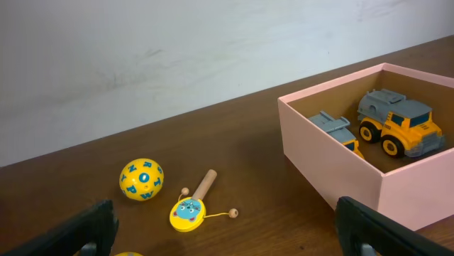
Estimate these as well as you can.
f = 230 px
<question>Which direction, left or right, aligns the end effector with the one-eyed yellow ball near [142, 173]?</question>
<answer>left</answer>
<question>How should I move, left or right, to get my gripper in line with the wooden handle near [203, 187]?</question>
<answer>left</answer>
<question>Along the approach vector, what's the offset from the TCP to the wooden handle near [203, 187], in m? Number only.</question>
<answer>0.198</answer>
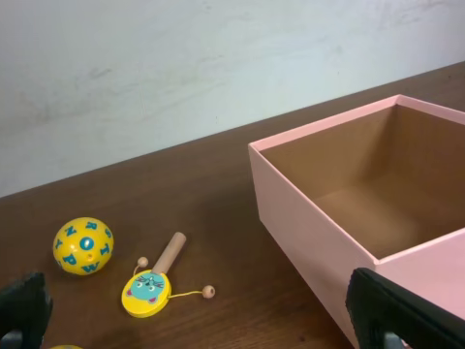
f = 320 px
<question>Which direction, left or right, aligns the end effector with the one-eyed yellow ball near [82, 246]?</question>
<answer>left</answer>
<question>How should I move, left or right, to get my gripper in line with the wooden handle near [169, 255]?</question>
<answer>left</answer>
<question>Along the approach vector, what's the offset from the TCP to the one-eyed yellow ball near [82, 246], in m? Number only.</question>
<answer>0.190</answer>
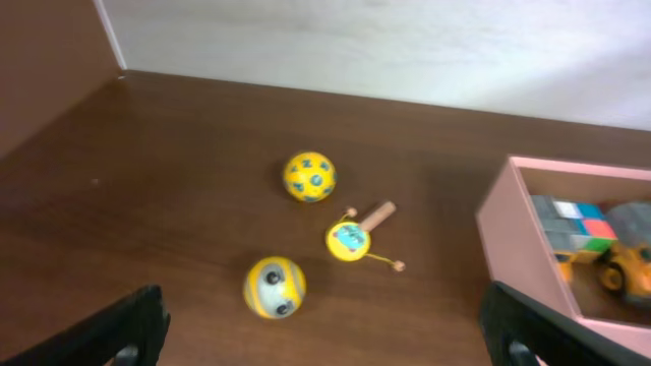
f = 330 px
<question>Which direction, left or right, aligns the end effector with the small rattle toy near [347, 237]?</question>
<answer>right</answer>
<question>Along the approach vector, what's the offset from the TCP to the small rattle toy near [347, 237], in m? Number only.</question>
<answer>0.252</answer>
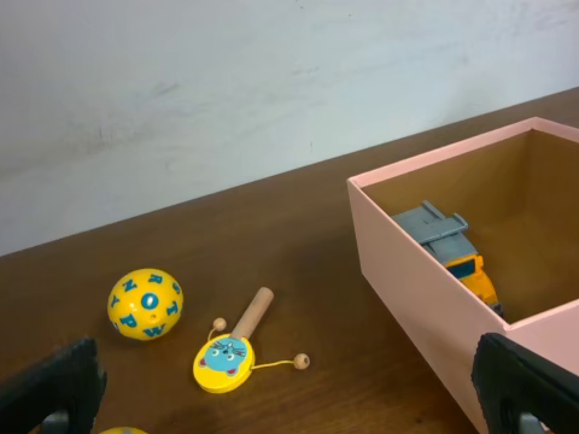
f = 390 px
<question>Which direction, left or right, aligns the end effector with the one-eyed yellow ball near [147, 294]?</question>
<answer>left</answer>
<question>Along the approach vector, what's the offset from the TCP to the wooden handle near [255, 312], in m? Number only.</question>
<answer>0.203</answer>
